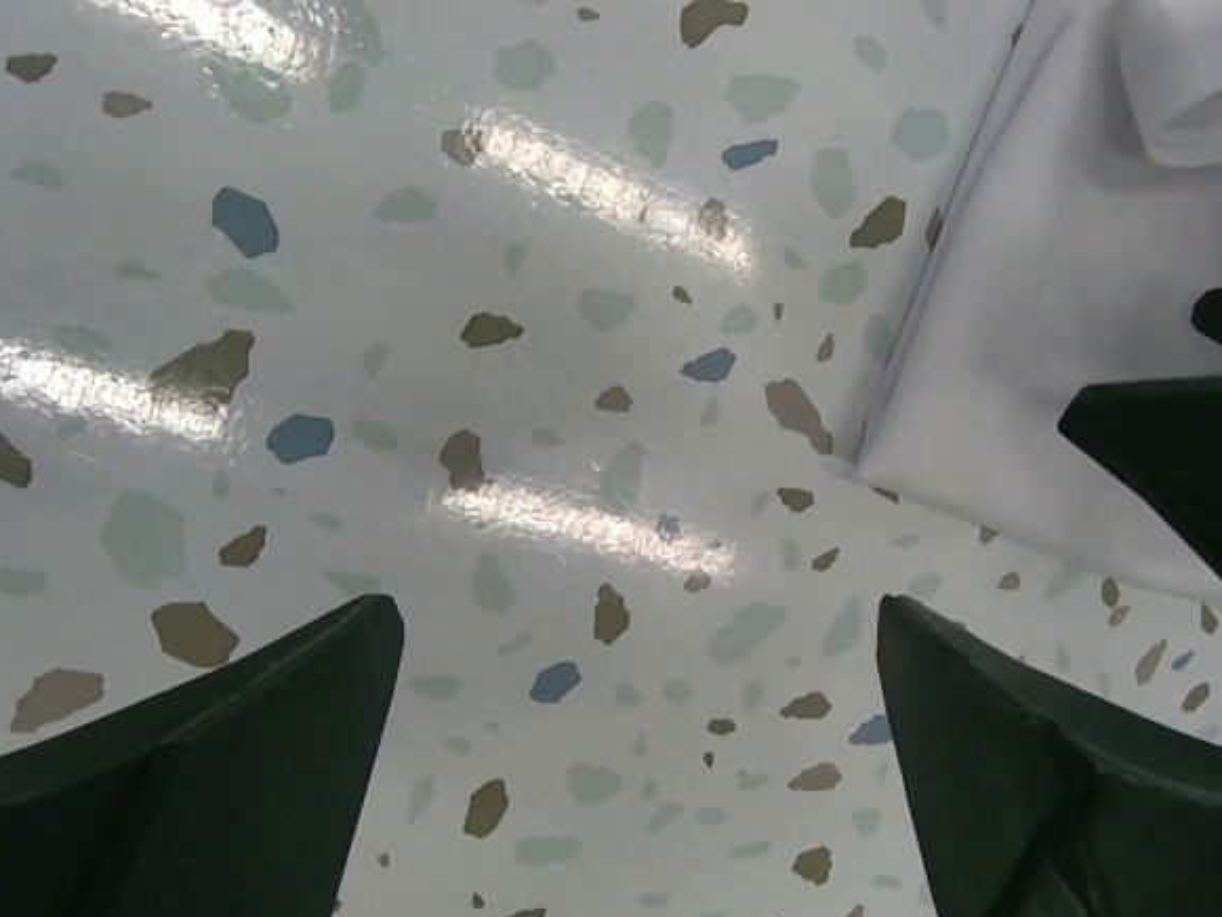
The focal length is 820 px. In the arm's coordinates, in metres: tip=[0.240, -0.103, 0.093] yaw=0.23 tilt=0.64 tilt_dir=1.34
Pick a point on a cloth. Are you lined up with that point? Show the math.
Cloth: at (1155, 165)
Going straight down, the gripper lands at: (548, 485)
Gap right in the picture ≈ 0.201 m
Gap up in the picture ≈ 0.091 m
Picture right, in the arm's axes = (cos(yaw), sin(yaw)) = (cos(0.23), sin(0.23)) = (0.974, 0.228)
Picture up, in the arm's axes = (-sin(yaw), cos(yaw)) = (-0.228, 0.974)
Move = gap right × picture right + gap up × picture up = 0.201 × (0.974, 0.228) + 0.091 × (-0.228, 0.974) = (0.175, 0.134) m
Goal = tip + move = (0.240, -0.103) + (0.175, 0.134) = (0.415, 0.031) m
Length of the move = √(0.175² + 0.134²) = 0.220 m
Lined up (within 0.02 m)? 0.220 ≥ 0.02, so no
